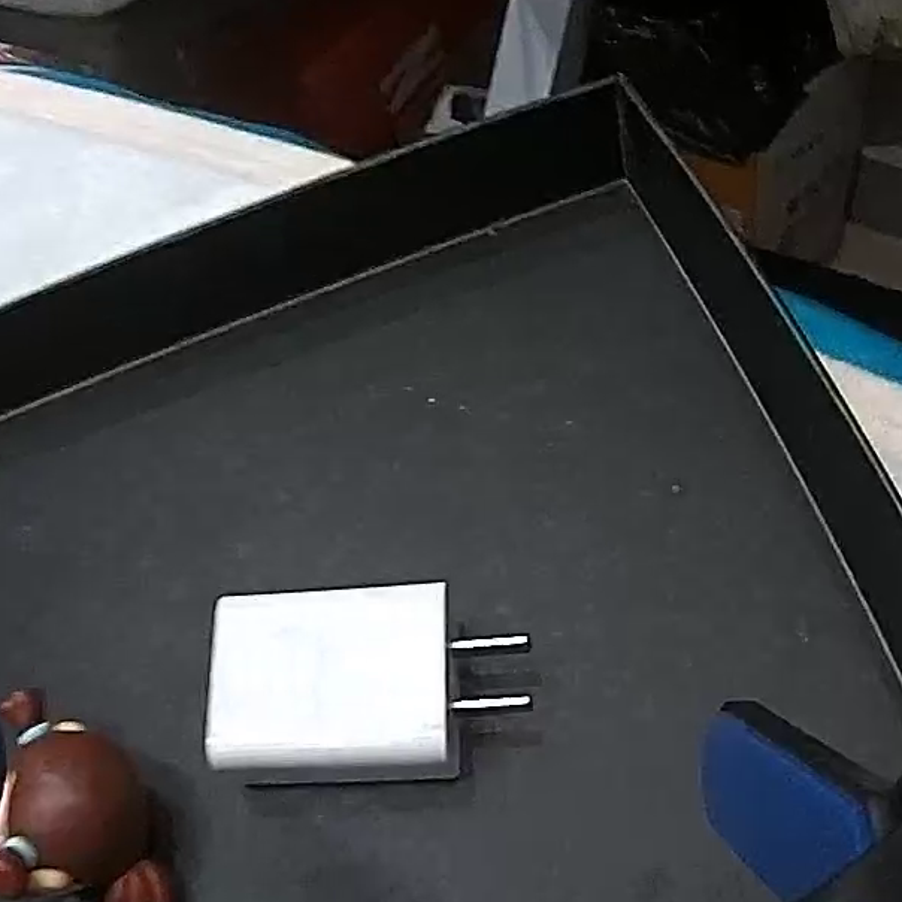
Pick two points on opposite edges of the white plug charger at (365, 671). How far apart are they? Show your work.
Actual size ≈ 3.6 cm
Opposite edges: (363, 588), (370, 783)
Apparent size = √((370 - 363)² + (783 - 588)²) = 195 px
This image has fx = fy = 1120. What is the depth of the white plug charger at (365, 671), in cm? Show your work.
Depth = focal length · actual size / apparent size = 1120 · 3.6 / 195 = 20.7 cm
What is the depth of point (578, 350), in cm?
24.1
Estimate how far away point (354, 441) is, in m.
0.243
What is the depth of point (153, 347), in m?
0.269
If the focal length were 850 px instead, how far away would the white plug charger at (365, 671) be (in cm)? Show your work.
Depth = focal length · actual size / apparent size = 850 · 3.6 / 195 = 15.7 cm
